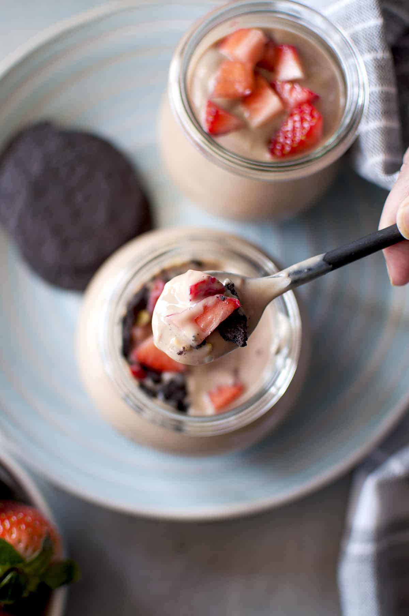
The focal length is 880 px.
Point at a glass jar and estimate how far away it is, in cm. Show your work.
Pixel: (116, 370)
Edges: (107, 261), (258, 438)
Apparent size = √((258 − 107)² + (438 − 261)²) = 233 px
Physical size ≈ 8.5 cm
Depth = focal length × physical size / apparent size = 880 × 8.5 / 233 = 32.1 cm
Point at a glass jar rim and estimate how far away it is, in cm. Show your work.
Pixel: (119, 361)
Edges: (124, 267), (255, 418)
Apparent size = √((255 − 124)² + (418 − 267)²) = 200 px
Physical size ≈ 7.1 cm
Depth = focal length × physical size / apparent size = 880 × 7.1 / 200 = 31.2 cm
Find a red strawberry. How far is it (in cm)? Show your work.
Pixel: (297, 132)
Edges: (273, 157), (318, 111)
Apparent size = √((318 − 273)² + (157 − 111)²) = 64 px
Physical size ≈ 2.3 cm
Depth = focal length × physical size / apparent size = 880 × 2.3 / 64 = 31.6 cm
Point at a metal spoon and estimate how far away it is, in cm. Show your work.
Pixel: (297, 276)
Edges: (207, 359), (397, 228)
Apparent size = √((397 − 207)² + (359 − 228)²) = 231 px
Physical size ≈ 7.2 cm
Depth = focal length × physical size / apparent size = 880 × 7.2 / 231 = 27.4 cm
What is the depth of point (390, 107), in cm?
32.8
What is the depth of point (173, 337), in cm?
26.7
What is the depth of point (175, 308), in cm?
26.6
